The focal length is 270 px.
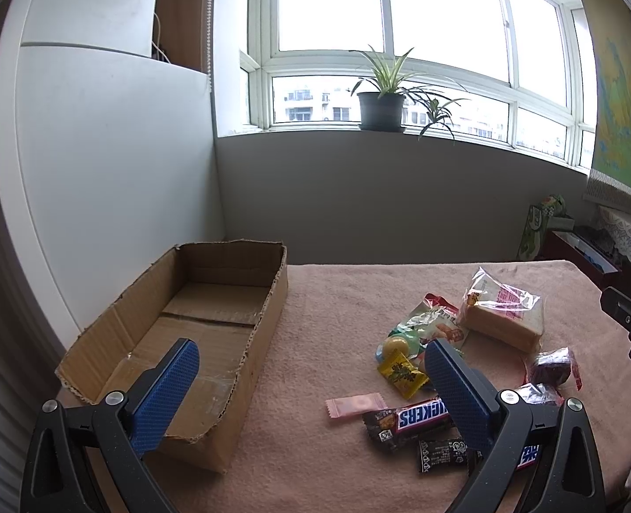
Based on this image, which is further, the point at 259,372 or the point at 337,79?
the point at 337,79

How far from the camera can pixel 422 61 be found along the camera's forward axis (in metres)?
1.147

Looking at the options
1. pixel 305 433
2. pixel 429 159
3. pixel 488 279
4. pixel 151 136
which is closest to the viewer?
pixel 305 433

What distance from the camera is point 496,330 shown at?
0.240 metres

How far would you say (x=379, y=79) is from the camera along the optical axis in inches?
26.61

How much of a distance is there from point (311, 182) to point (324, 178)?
3.9 centimetres

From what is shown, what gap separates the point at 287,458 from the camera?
156mm

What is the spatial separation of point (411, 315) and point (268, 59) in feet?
4.775

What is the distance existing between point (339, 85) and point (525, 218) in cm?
113.9

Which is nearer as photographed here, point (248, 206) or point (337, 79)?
point (248, 206)

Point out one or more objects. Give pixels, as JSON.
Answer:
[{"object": "torn cardboard box", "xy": [194, 334]}]

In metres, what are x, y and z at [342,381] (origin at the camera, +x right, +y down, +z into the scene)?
(0.025, 0.112, 0.225)

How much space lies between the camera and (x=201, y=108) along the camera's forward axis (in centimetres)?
58.8

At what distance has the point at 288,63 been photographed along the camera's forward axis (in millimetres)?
1165

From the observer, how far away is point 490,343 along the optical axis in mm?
246

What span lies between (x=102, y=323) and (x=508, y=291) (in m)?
0.453

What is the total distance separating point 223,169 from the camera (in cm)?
74.1

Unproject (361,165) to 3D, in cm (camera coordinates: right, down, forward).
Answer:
(13.2, -26.2, 73.8)
